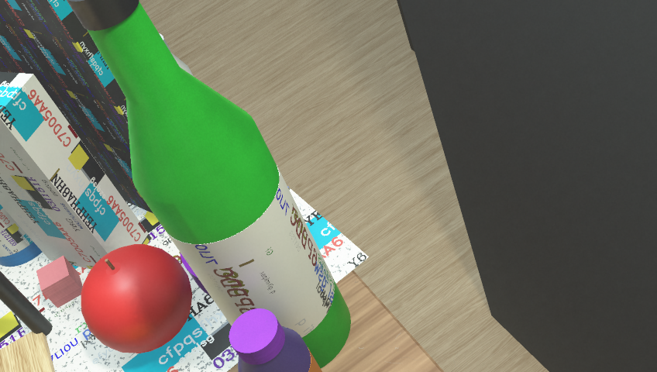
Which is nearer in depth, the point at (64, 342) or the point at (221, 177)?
The point at (221, 177).
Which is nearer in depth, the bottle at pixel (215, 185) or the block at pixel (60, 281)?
The bottle.
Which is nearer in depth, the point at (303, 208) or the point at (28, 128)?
The point at (28, 128).
